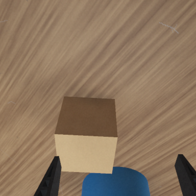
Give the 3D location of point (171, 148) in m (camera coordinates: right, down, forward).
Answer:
(0.087, 0.060, 0.243)

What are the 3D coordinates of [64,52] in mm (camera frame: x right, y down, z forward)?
(-28, -38, 172)

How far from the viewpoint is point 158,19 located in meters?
0.15

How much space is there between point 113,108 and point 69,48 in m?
0.07

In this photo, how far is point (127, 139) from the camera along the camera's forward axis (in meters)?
0.24

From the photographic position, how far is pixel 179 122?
21.8 cm

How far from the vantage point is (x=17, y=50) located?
172 mm

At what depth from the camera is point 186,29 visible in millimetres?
159

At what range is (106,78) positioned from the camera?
18.7 cm

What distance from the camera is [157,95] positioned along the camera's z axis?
19.7 centimetres

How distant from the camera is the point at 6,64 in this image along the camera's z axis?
180 mm

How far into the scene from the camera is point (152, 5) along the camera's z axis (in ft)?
0.49

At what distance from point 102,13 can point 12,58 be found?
0.09 metres

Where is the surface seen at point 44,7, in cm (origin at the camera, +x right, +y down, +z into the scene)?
(-3.9, -6.6, 15.1)

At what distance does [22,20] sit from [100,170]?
0.14 metres

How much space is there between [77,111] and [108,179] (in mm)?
118
